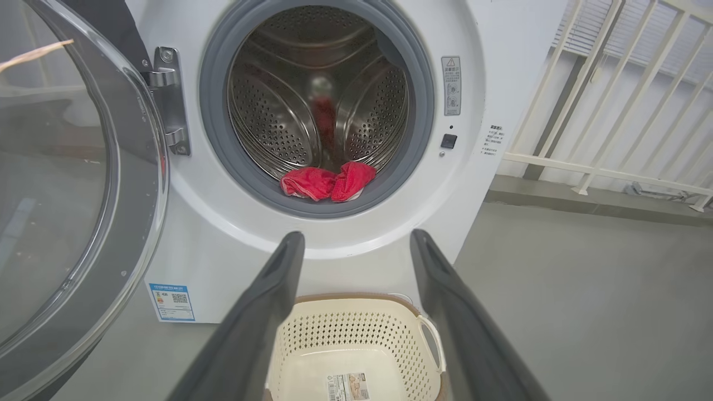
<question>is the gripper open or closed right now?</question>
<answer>The gripper is open.</answer>
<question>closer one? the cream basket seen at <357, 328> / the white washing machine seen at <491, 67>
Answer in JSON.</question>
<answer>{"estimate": "white washing machine"}</answer>
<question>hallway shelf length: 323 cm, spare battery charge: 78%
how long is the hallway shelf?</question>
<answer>The hallway shelf is 323 cm long.</answer>
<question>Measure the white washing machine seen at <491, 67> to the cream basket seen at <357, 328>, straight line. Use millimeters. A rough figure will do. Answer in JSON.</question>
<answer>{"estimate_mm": 552}</answer>
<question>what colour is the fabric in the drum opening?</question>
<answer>red</answer>
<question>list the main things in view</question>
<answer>washing machine, red fabric, plastic basket, railing, gripper fingers</answer>
